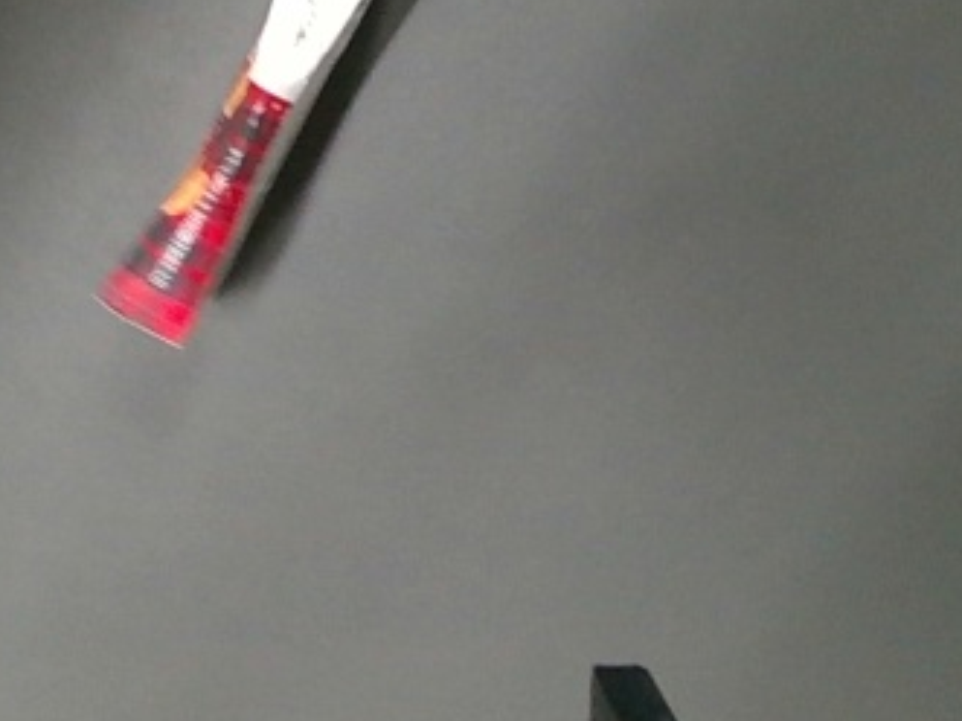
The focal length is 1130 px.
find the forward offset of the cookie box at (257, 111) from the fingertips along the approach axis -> 0.324 m
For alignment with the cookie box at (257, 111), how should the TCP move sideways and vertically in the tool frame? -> Left: 0.024 m, then up: 0.088 m
